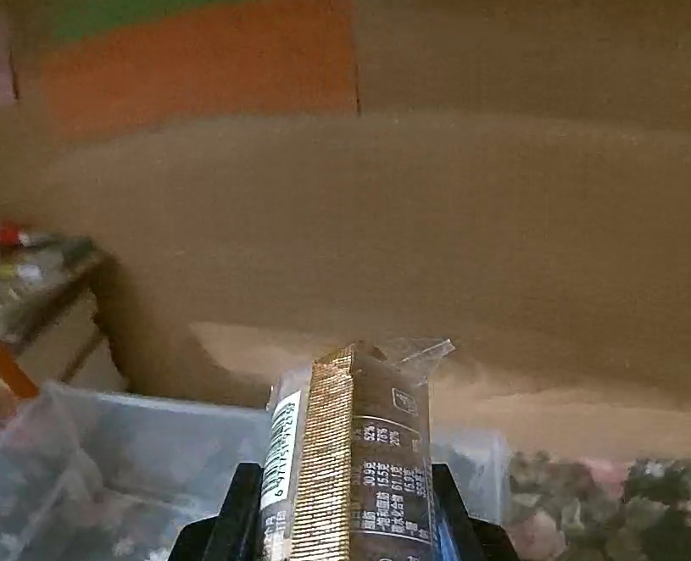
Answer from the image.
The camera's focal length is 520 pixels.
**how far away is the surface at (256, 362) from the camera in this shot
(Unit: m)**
0.342 m

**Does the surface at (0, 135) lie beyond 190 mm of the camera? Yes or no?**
Yes

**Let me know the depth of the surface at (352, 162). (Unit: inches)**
10.3 in

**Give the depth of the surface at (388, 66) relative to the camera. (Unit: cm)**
23.5 cm

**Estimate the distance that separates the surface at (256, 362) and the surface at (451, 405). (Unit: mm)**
130 mm

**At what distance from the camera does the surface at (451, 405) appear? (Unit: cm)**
31.3 cm

